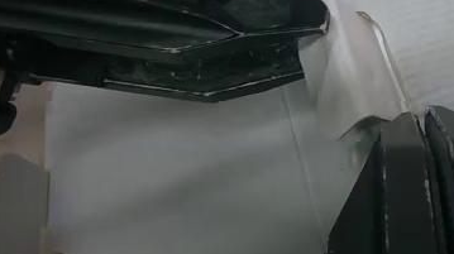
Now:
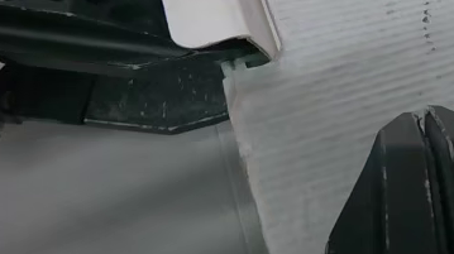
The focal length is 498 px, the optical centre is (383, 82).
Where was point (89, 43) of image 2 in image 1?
moved
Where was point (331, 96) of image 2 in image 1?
out of view
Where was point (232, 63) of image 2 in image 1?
moved
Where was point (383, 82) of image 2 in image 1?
out of view
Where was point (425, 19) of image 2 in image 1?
out of view
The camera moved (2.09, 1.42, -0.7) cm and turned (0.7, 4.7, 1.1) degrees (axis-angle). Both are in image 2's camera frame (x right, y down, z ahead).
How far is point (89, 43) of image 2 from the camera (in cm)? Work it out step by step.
Same point in image 1: it moved, so can't triangulate
Depth by eye ≈ 10.0 cm
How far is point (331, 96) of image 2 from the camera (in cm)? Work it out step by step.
Same point in image 1: out of view, so can't triangulate
Depth by eye ≈ 10.7 cm
